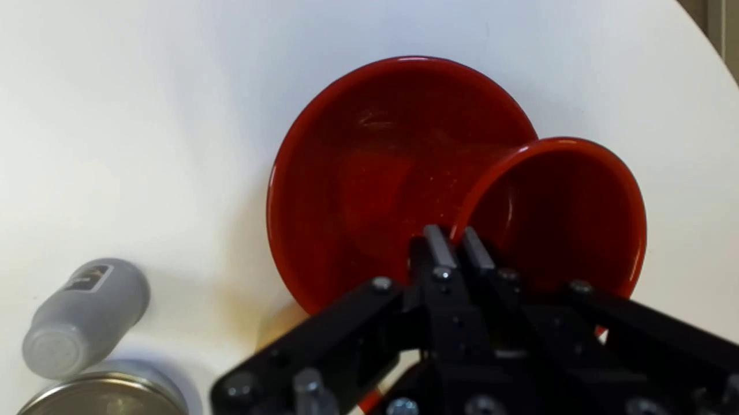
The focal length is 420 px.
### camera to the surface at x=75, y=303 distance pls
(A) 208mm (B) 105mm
A

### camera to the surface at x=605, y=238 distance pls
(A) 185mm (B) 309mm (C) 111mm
A

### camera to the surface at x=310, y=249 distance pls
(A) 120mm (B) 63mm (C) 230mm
C

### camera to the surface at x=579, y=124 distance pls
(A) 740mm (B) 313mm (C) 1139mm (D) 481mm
B

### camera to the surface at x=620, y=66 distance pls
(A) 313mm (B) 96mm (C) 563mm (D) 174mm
A

